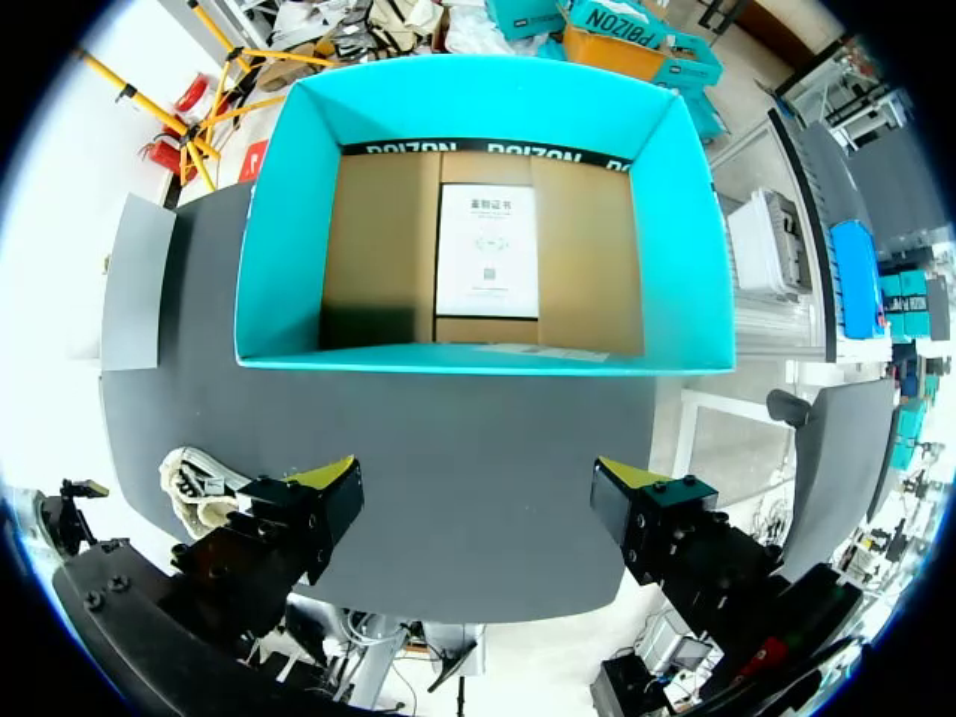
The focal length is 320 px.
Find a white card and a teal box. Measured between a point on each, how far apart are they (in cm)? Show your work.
White card: pixel (486, 223), depth ≈ 34.7 cm
Teal box: pixel (350, 111), depth ≈ 25.1 cm
Offset across the image ≈ 19.2 cm
Depth offset = 34.7 − 25.1 = 9.6 cm
Distance = √(offset across the image² + depth offset²) = √(19.2² + 9.6²) = 21.5 cm
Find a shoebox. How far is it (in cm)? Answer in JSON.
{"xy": [456, 230], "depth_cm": 34.7}
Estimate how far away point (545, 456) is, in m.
0.355
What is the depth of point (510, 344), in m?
0.339
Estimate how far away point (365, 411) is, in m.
0.350
